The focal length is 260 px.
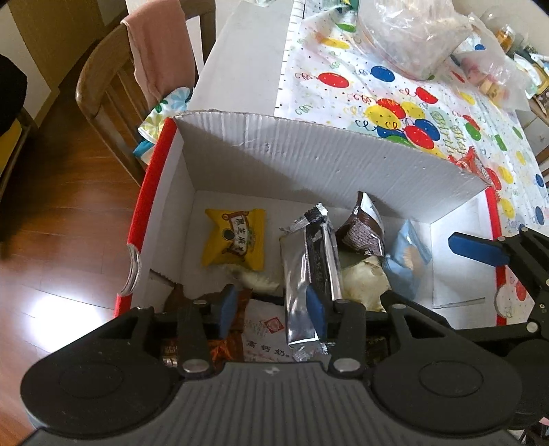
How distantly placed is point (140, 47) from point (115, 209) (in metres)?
0.773

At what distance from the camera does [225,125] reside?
0.535 feet

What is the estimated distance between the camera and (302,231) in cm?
21.9

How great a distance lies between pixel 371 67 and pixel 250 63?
8.10 inches

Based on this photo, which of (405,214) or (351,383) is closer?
(351,383)

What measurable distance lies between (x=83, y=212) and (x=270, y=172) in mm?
1139

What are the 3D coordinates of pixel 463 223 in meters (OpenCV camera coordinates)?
(0.193, -0.005, 0.206)

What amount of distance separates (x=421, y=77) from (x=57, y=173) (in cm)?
156.4

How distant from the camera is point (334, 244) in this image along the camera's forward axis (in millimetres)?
204

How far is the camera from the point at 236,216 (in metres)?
0.222

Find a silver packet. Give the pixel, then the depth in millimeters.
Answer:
(309, 274), 195 millimeters

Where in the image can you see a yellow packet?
(237, 240)

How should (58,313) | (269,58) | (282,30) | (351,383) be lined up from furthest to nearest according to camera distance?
(58,313), (282,30), (269,58), (351,383)

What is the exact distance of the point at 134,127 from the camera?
19.21 inches

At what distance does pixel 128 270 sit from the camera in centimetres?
90.2

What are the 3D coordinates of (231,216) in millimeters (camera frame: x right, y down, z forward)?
(-35, -10, 222)

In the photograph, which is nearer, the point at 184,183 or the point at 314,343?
the point at 314,343

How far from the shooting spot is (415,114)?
1.085ft

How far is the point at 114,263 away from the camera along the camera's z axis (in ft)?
2.962
